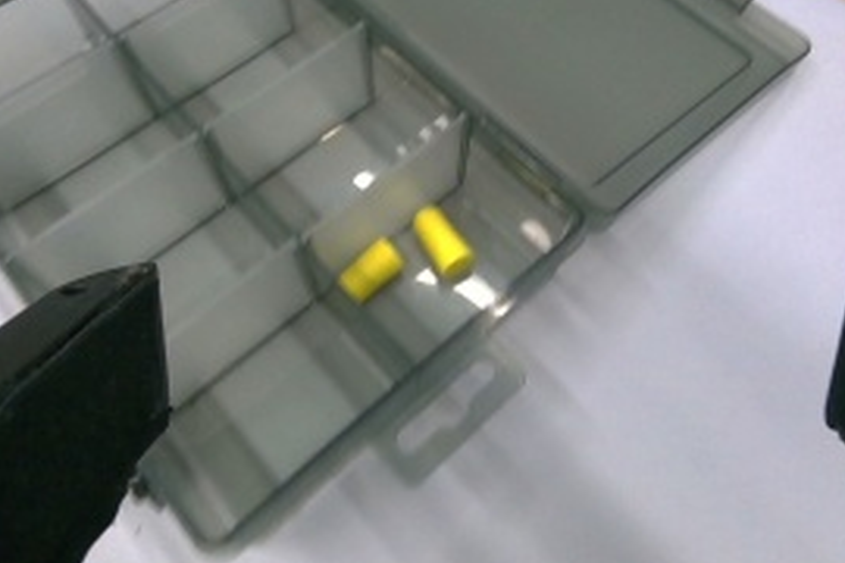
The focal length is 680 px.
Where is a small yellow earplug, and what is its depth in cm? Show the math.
Position in the image: (449, 251)
Edges: (418, 212), (465, 275)
Size in pixels = √((465 - 418)² + (275 - 212)²) = 79 px
Real size ≈ 2.6 cm
Depth = focal length · real size / size in pixels = 680 · 2.6 / 79 = 22.4 cm
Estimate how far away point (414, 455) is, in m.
0.168
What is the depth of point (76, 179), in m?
0.240
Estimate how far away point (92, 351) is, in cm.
7.0
